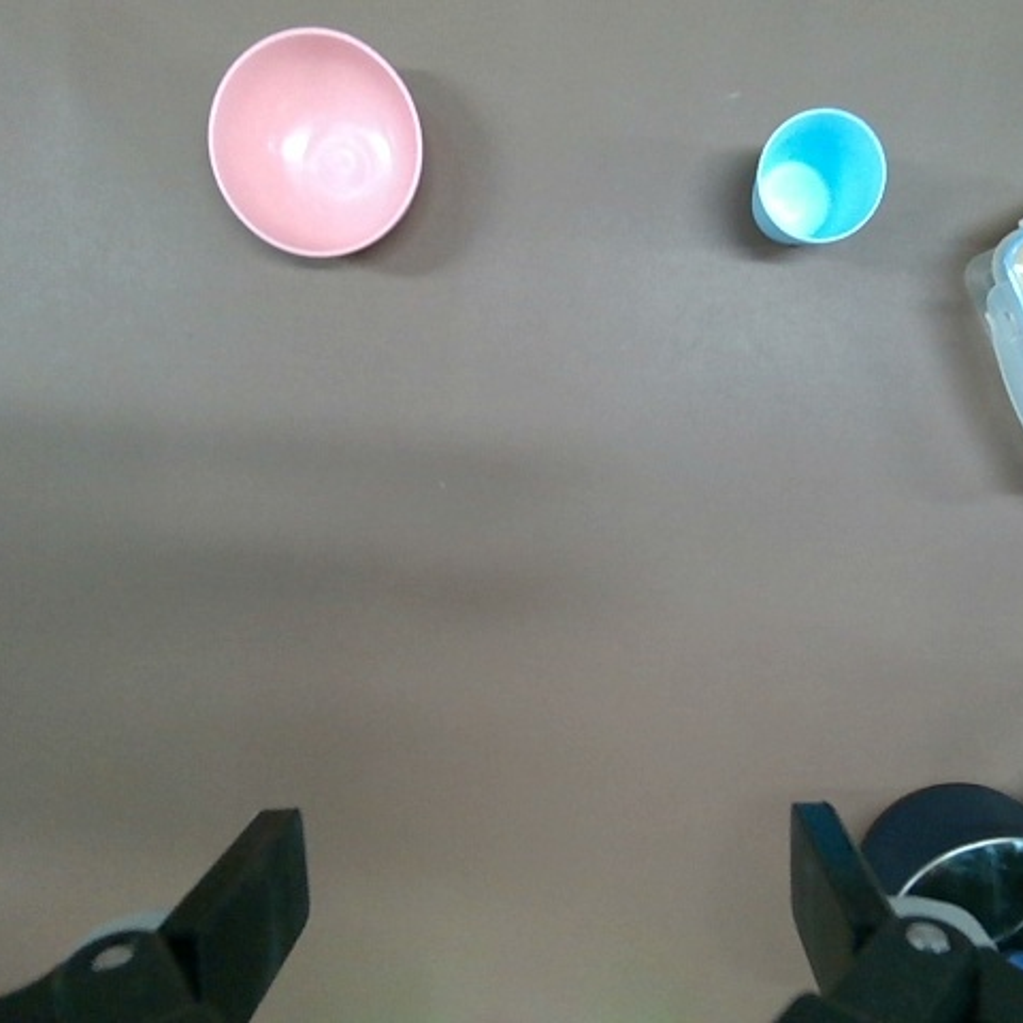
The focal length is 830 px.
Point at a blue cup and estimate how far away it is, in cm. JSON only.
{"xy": [817, 177], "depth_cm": 56.0}
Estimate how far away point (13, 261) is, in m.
0.578
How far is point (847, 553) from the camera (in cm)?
61.1
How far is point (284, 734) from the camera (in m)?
0.640
